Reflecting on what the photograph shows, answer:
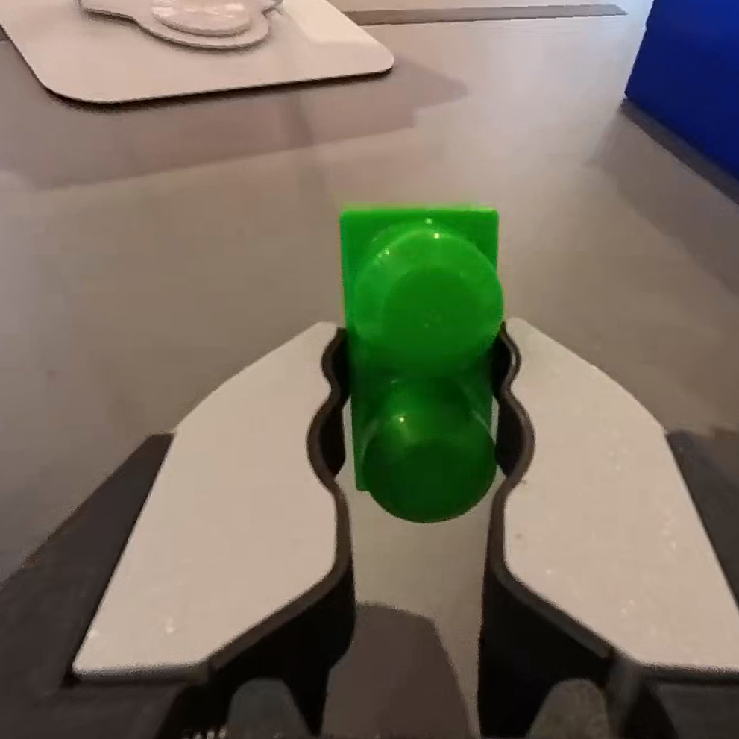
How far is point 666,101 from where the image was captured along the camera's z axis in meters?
0.431

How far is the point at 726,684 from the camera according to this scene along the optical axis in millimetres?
57

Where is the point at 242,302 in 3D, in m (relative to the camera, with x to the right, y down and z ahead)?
(-0.051, -0.028, 0.256)

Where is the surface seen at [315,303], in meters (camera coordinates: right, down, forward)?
(-0.022, -0.029, 0.262)

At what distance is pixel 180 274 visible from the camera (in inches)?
10.35

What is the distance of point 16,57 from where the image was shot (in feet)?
1.167

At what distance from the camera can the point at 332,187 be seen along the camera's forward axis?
32.1 cm

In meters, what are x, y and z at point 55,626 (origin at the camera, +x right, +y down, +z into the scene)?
(-0.034, 0.028, 0.069)

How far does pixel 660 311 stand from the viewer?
29.3 centimetres

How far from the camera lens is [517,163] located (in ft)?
1.211

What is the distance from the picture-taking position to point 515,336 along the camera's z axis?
11.6cm

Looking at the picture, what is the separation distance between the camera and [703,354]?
0.906ft
